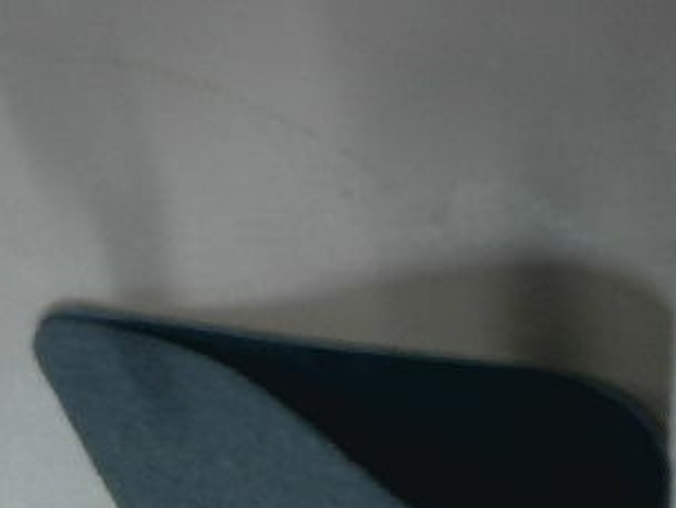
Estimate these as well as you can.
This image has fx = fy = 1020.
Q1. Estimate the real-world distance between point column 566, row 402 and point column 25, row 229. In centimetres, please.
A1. 7.8

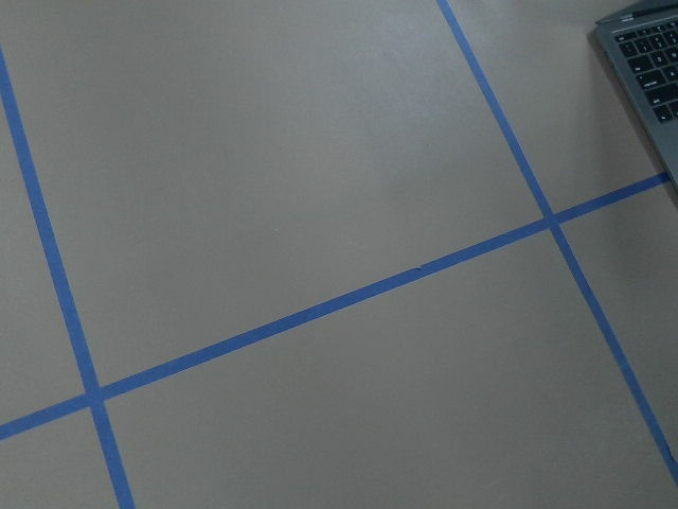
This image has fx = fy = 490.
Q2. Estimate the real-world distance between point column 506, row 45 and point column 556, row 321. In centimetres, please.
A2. 27.2

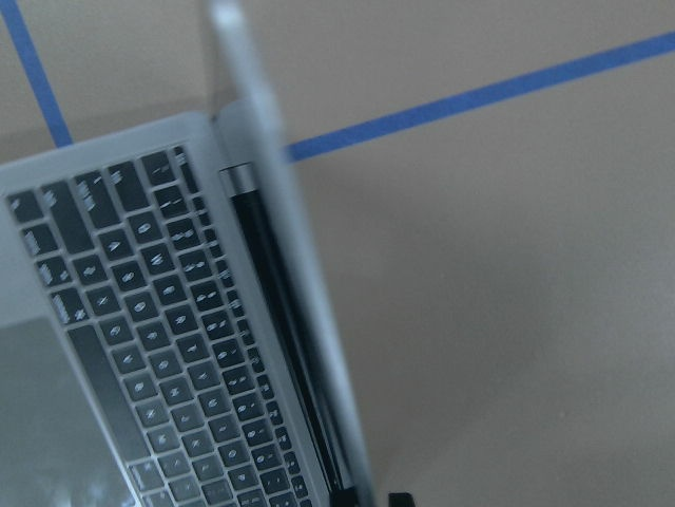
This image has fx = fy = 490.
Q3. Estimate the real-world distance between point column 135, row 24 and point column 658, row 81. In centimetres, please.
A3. 28.4

